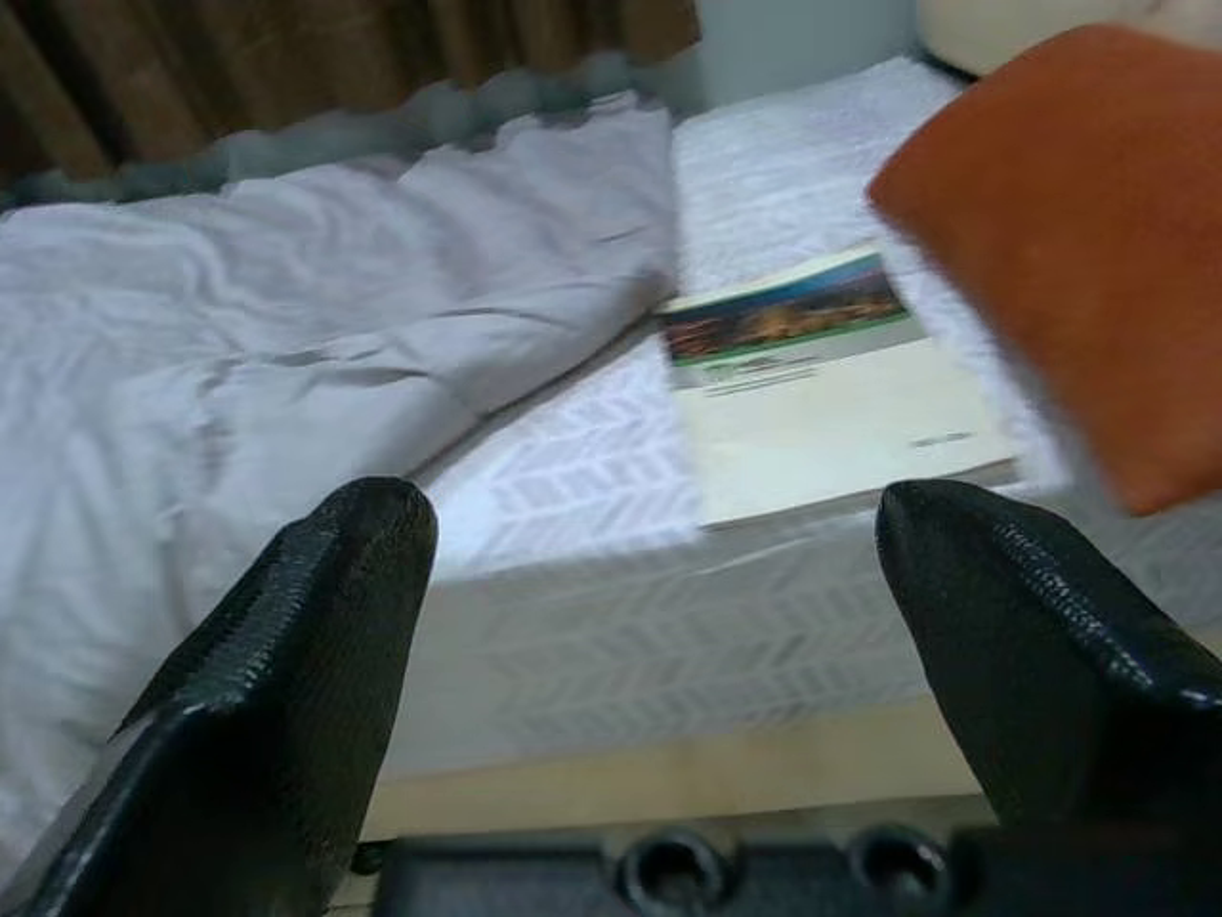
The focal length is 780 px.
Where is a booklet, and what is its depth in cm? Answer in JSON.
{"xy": [816, 392], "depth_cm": 55.7}
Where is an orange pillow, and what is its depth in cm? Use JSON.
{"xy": [1062, 190], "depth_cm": 50.8}
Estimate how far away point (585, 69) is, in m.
1.163
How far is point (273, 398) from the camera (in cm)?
58.7
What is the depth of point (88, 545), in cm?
50.2
